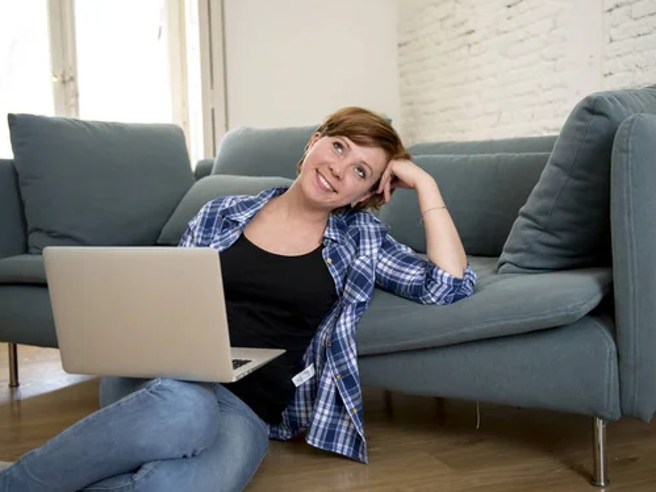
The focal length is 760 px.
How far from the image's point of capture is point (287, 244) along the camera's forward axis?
1.73 metres

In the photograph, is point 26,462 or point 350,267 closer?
point 26,462

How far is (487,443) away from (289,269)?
0.73m

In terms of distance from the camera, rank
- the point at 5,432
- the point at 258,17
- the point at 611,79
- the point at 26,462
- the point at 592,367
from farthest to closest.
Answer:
the point at 258,17 → the point at 611,79 → the point at 5,432 → the point at 592,367 → the point at 26,462

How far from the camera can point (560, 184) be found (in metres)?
1.79

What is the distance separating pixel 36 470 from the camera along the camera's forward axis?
1.26 metres

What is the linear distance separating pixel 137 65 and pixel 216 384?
3.38m

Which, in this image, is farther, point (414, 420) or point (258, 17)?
point (258, 17)

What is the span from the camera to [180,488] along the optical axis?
1.32 metres

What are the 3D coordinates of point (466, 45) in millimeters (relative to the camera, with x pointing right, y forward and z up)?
(784, 4292, 1138)

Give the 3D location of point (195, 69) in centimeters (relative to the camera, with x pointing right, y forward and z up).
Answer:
(-82, 465, 109)

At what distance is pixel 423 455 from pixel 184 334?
2.81 feet

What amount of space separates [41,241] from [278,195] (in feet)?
4.03

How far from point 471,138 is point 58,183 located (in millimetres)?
2381

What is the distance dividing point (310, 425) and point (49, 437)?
31.7 inches

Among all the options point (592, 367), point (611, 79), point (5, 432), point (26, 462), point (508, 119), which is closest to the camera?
point (26, 462)

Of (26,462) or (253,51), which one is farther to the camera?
(253,51)

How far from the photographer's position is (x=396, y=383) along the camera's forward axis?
1.85 metres

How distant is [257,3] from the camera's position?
185 inches

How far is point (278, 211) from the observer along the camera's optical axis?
5.84ft

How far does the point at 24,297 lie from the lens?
8.34ft

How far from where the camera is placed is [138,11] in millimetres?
4498

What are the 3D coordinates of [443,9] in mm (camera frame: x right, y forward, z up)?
(684, 4468, 1395)
